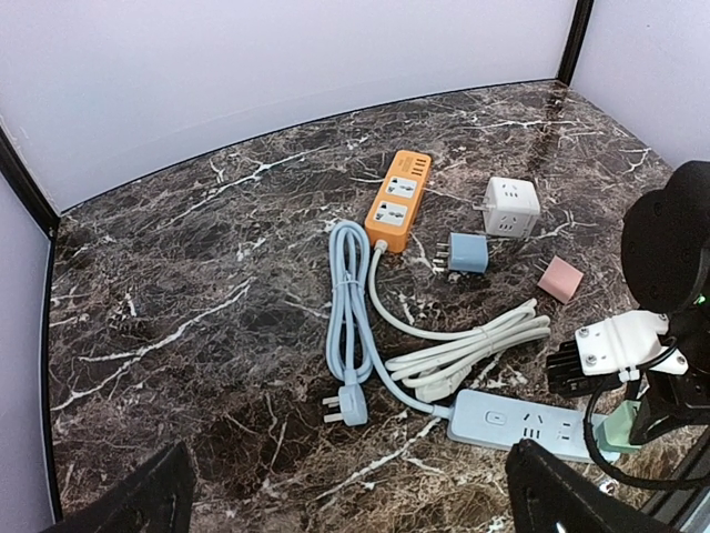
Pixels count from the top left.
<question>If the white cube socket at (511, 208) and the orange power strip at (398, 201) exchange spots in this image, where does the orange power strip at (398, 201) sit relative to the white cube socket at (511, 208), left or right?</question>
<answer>right</answer>
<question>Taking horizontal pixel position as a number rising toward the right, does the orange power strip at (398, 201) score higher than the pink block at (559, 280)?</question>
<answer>no</answer>
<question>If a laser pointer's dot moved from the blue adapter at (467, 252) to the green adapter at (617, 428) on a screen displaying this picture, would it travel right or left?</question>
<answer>right</answer>
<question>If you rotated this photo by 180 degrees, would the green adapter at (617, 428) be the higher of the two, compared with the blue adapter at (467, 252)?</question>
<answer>yes</answer>
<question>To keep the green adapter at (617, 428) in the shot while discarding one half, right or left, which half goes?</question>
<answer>left</answer>
